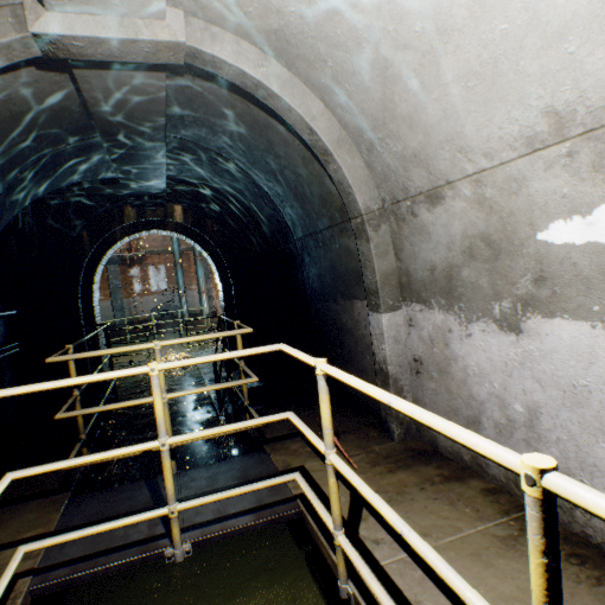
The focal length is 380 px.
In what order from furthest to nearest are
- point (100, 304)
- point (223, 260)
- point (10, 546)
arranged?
point (100, 304)
point (223, 260)
point (10, 546)

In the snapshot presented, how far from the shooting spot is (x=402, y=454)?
3.49 meters

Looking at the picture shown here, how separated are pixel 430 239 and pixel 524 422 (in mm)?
1477

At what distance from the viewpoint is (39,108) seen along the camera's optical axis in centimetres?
378

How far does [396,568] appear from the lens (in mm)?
2201

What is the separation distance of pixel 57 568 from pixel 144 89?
4.14 metres

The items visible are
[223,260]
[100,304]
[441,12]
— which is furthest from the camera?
[100,304]

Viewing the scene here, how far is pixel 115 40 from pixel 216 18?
0.79 meters

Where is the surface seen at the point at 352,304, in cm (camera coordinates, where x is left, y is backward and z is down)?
(-59, -463, 2)

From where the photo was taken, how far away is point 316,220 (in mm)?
4959

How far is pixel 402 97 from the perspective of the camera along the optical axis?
107 inches

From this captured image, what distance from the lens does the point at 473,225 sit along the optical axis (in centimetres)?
270

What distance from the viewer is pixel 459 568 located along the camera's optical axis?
7.14ft

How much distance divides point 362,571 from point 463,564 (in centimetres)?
73

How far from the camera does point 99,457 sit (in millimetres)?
2304

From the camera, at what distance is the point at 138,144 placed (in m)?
5.11

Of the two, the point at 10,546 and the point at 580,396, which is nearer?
the point at 580,396

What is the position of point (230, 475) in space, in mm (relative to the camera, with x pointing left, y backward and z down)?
(661, -3401, 1560)

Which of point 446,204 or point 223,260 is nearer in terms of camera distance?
point 446,204

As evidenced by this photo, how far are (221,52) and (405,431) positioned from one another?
3.73 metres

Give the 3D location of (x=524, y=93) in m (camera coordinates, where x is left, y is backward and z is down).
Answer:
(-1.16, -2.08, -1.10)

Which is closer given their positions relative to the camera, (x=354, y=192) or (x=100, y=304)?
(x=354, y=192)

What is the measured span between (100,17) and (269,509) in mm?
3855
